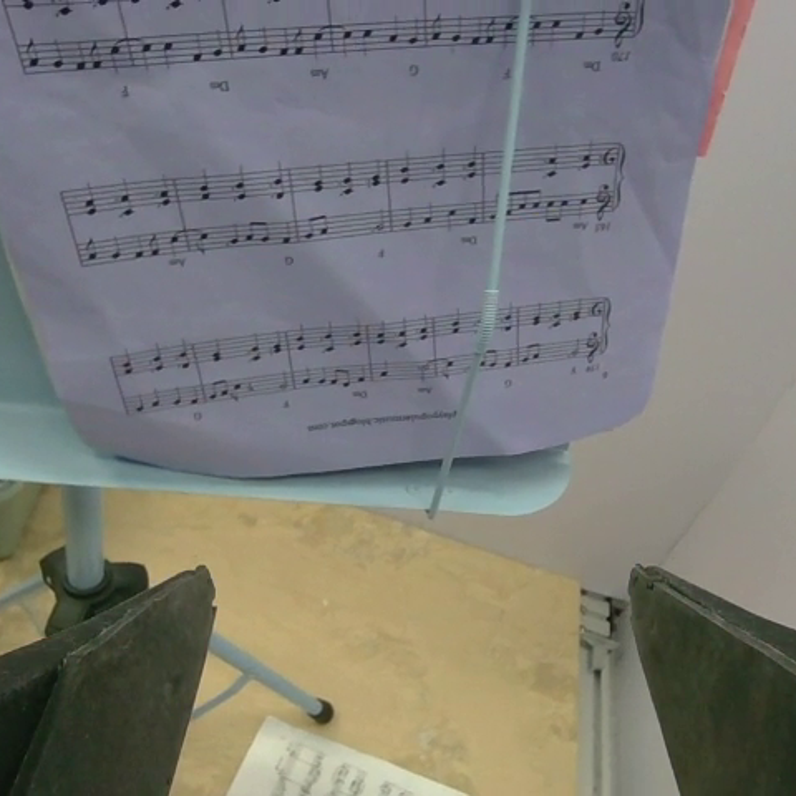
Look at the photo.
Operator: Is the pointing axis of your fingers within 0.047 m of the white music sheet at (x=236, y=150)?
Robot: No
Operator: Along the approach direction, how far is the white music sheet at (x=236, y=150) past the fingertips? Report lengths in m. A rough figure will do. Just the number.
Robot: 0.11
